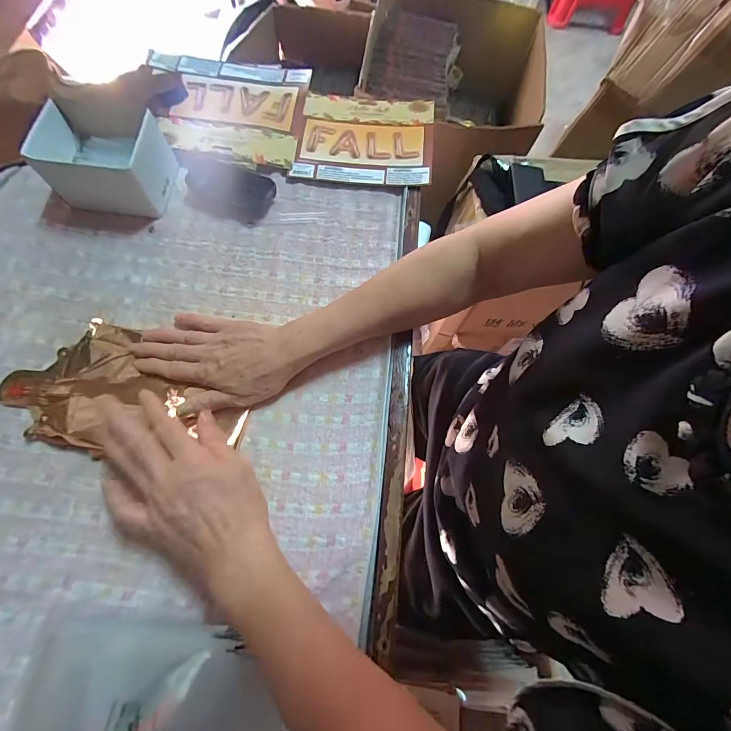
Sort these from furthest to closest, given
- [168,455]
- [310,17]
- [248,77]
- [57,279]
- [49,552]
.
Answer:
[310,17], [248,77], [57,279], [49,552], [168,455]

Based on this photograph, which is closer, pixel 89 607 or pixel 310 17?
pixel 89 607

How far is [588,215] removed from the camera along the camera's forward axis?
0.27m

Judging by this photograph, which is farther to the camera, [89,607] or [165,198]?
[165,198]

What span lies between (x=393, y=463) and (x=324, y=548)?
10.3cm

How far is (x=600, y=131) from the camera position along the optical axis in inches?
45.30

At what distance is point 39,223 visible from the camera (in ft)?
1.47

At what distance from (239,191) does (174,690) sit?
1.709ft

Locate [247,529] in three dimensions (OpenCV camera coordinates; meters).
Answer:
(-0.092, 0.128, 0.284)

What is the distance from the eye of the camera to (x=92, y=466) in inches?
14.29

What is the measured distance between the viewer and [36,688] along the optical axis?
0.30 m

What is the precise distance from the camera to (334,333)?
360mm

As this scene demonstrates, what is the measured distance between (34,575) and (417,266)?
45.2cm

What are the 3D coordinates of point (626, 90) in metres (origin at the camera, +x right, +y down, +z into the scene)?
(0.810, -0.856, 1.114)

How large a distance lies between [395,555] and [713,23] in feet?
5.04

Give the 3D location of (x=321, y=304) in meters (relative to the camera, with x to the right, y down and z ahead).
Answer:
(-0.054, -0.074, 0.435)

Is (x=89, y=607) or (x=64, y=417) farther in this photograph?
(x=64, y=417)

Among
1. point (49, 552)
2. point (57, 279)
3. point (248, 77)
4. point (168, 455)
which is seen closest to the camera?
point (168, 455)

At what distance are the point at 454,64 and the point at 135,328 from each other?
4.022 feet

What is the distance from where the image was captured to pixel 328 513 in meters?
0.36

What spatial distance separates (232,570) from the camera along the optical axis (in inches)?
10.70

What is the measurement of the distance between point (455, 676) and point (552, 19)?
9.345 feet

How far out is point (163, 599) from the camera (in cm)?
32.7
